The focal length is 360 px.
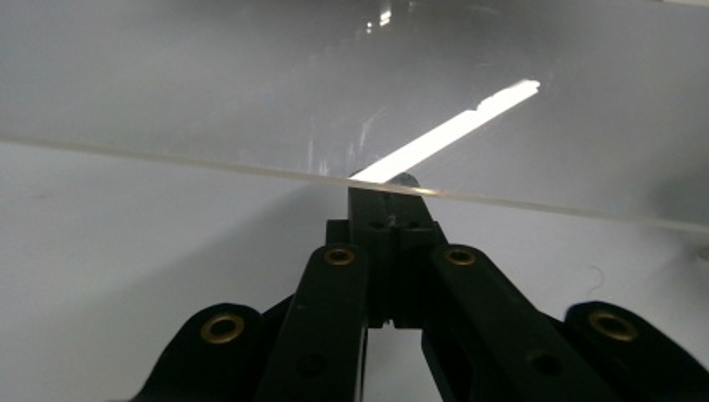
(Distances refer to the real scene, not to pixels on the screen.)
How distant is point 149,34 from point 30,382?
0.361 ft

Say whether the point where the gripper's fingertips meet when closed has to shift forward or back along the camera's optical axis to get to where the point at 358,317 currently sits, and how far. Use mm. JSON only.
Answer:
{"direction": "back", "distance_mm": 53}

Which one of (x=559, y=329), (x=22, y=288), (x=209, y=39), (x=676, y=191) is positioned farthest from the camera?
(x=676, y=191)

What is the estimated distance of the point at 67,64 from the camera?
0.116 metres

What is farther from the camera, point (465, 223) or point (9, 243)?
point (465, 223)

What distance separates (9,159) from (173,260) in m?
0.055

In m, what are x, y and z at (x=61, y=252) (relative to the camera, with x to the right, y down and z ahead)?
(-0.082, 0.014, 0.100)

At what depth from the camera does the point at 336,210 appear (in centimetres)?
11.1

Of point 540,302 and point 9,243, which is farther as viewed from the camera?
point 540,302

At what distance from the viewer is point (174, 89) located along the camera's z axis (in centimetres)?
12.2

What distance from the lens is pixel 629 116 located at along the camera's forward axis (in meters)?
0.179

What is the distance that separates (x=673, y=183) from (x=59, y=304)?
0.243m

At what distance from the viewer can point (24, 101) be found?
0.110 meters

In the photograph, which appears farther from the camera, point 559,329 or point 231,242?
point 231,242

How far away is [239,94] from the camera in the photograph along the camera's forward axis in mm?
131

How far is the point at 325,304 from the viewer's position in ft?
0.201

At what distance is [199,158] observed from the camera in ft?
0.386

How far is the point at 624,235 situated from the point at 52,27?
226 mm

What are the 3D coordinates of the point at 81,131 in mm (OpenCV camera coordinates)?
(-84, -22, 111)

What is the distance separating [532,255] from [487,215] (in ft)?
0.075

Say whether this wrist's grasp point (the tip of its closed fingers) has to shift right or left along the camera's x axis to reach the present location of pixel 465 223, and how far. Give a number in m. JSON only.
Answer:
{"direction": "right", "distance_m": 0.031}

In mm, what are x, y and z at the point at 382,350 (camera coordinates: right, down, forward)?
(8, 46, 112)

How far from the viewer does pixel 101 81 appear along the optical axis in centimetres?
11.7

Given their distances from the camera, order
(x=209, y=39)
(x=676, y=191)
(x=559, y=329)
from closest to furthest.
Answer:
(x=559, y=329) → (x=209, y=39) → (x=676, y=191)

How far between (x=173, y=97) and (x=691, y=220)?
22.4cm

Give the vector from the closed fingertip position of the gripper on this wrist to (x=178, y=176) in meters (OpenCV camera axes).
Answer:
(-0.065, -0.010, 0.002)

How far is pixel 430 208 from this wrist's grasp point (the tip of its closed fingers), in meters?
0.025
